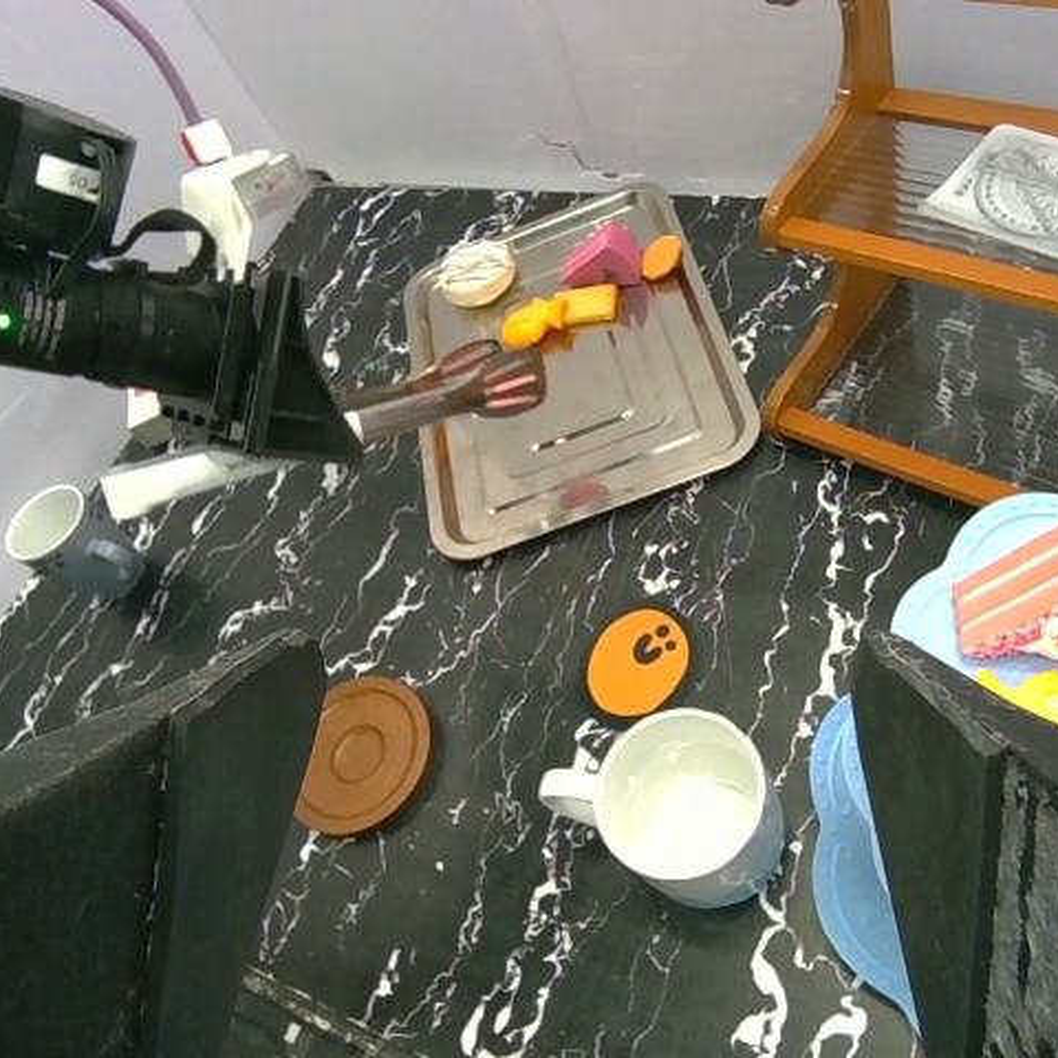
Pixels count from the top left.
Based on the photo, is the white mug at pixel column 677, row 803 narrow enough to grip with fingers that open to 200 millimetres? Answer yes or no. Yes
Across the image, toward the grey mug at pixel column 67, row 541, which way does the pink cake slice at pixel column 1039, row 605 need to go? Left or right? Left
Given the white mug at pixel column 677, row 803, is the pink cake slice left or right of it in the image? Right
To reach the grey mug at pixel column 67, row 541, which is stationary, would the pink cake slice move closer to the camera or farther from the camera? Farther
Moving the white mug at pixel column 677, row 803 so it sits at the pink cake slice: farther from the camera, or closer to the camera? Closer
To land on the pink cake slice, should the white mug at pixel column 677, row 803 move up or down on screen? Up
